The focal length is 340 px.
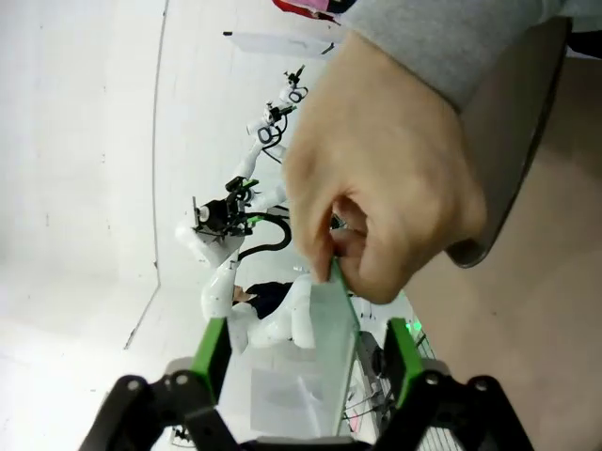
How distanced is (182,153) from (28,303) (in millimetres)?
2480

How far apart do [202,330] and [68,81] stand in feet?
9.561

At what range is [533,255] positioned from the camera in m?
0.396

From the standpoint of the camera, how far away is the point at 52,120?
2.671 metres

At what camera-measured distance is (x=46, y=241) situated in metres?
3.296

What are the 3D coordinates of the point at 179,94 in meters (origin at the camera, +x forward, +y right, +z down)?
(2.728, -1.090, -1.259)

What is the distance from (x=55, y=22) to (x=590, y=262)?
401.5cm

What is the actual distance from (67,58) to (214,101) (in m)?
1.663

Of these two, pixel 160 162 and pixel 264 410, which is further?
pixel 160 162

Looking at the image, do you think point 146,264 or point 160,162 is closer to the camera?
point 160,162

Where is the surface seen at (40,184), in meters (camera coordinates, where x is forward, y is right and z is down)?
(2.970, -2.919, -0.556)

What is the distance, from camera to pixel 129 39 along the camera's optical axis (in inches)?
95.54

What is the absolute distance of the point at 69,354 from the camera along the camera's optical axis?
2.511 meters

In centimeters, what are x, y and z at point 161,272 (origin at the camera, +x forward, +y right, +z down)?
(358.3, -157.1, 43.2)

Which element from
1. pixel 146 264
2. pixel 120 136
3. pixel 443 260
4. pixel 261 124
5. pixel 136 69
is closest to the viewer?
pixel 443 260

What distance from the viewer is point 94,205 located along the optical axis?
314.9 cm

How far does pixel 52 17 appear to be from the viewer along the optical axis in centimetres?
218.1

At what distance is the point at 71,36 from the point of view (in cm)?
231.5

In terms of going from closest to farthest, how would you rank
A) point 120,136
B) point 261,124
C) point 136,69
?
1. point 261,124
2. point 136,69
3. point 120,136

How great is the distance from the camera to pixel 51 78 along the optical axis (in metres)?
2.475

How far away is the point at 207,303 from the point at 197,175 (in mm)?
2285

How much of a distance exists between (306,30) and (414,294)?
2599 mm

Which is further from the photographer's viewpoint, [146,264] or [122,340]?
[146,264]
